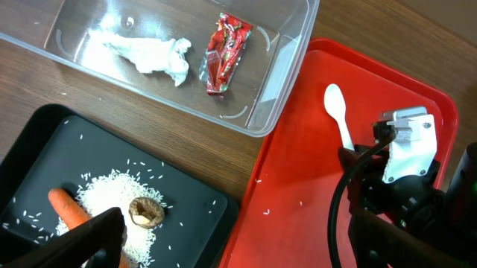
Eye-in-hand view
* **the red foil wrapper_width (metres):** 0.05
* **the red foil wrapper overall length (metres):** 0.11
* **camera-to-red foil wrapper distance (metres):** 0.33
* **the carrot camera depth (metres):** 0.29
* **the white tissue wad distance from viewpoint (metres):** 0.30
